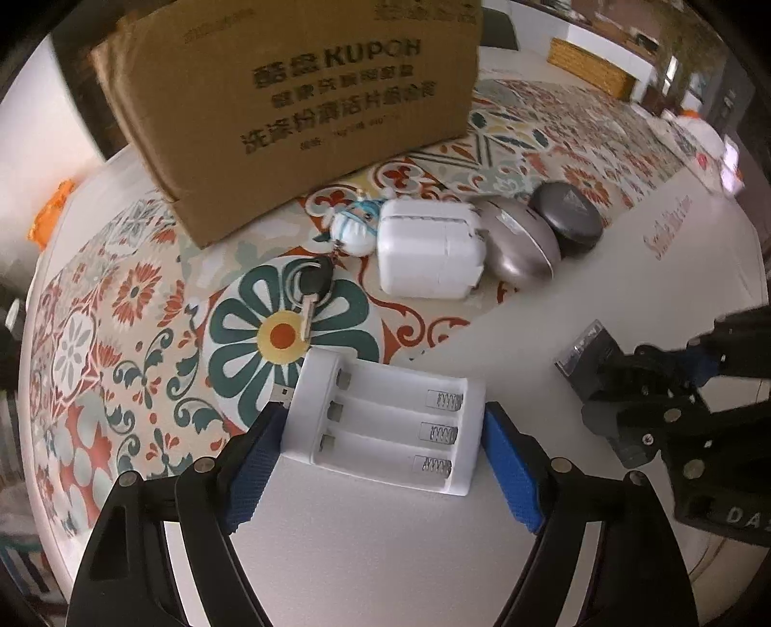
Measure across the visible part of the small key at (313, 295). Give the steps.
True size ≈ 4.3 cm
Edge pixels: (308, 340), (318, 256)
Size in pixels = √((318 - 308)² + (340 - 256)²) = 85 px
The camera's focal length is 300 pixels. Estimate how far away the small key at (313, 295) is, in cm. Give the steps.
Depth = focal length × true size / size in pixels = 300 × 4.3 / 85 = 15.2 cm
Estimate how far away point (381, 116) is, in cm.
15.5
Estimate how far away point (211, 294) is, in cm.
15.2
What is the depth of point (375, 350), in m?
0.136
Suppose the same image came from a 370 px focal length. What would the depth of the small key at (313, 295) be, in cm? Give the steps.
Depth = focal length × true size / size in pixels = 370 × 4.3 / 85 = 18.7 cm
